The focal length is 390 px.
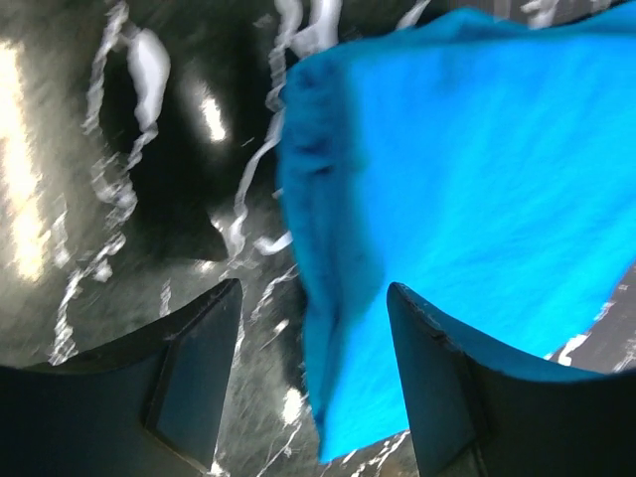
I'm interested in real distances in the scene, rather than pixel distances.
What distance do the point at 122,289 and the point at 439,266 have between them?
0.437ft

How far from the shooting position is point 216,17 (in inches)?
4.57

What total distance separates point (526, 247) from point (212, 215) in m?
0.152

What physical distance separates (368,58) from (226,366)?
10.5 centimetres

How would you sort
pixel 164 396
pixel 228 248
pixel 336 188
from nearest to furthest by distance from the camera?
pixel 164 396, pixel 336 188, pixel 228 248

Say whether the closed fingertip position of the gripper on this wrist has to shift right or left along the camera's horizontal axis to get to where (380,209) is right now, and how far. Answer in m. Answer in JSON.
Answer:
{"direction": "right", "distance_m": 0.023}

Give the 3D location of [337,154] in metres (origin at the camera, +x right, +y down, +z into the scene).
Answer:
(0.006, -0.028, 0.126)

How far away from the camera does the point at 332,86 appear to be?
115 millimetres

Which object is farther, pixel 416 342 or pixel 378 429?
pixel 378 429

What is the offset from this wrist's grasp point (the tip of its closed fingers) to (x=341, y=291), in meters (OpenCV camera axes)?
(0.011, 0.000, 0.004)

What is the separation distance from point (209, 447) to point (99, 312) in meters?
0.072

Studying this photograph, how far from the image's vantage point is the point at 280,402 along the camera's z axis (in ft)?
0.723

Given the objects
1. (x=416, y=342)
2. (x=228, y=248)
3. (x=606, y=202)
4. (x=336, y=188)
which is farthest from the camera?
(x=606, y=202)

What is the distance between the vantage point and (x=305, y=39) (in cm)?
12.9

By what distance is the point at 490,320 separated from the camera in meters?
0.215

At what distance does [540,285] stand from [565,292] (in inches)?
1.24

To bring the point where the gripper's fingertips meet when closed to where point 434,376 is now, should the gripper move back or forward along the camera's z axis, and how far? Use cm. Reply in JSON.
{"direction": "back", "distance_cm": 5.6}

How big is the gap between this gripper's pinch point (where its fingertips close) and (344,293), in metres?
0.012

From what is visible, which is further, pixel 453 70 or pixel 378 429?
pixel 378 429

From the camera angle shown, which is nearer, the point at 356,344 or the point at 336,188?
the point at 336,188

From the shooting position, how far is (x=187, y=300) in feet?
0.530

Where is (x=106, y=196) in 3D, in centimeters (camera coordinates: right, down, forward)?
(-7.1, -1.5, 12.9)

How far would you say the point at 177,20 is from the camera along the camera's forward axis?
0.113 m

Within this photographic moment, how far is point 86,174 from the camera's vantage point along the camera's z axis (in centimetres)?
12.3

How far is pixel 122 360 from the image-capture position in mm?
72

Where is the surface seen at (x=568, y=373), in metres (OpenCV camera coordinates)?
(0.045, 0.024, 0.069)
